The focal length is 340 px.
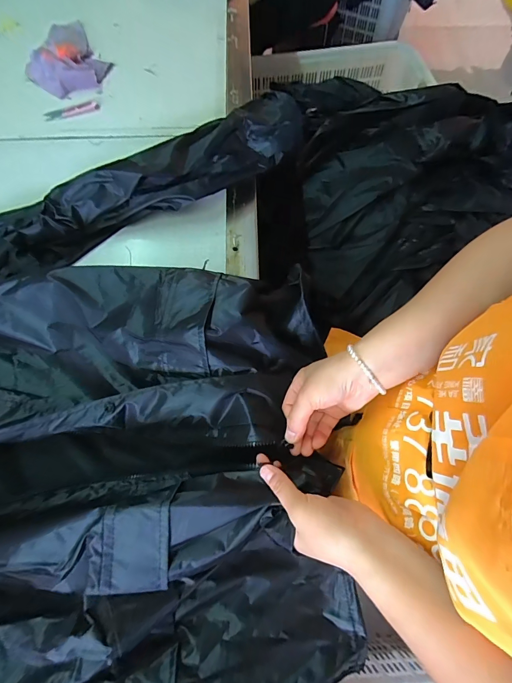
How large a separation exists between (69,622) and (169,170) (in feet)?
1.789

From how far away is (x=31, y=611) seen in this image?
0.318 meters

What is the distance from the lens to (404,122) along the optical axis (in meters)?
0.859

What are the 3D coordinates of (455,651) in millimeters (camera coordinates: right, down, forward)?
(133, 207, 230)

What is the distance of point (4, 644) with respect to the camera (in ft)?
1.003

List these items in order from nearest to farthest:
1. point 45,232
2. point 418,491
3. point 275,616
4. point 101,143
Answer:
point 418,491 → point 275,616 → point 45,232 → point 101,143

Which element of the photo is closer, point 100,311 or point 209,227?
point 100,311

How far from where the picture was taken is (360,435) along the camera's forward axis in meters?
0.380

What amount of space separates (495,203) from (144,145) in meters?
0.751

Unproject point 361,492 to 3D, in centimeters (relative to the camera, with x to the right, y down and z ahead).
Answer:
(11.2, 16.1, 36.6)

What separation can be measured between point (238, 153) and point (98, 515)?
0.527 m

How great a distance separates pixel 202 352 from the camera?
0.388 meters

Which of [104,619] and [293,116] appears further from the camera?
[293,116]

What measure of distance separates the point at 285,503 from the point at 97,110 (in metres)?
0.747

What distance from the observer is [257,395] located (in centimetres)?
38.7

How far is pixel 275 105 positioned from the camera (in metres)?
0.571

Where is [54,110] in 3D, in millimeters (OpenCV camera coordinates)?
(-382, -438, 654)

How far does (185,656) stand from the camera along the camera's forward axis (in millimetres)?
348

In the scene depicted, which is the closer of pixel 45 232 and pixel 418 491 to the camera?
pixel 418 491

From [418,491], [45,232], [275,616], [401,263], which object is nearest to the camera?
[418,491]

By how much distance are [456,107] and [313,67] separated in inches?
34.47

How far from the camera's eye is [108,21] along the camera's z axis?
42.41 inches

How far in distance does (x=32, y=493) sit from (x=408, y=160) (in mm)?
967
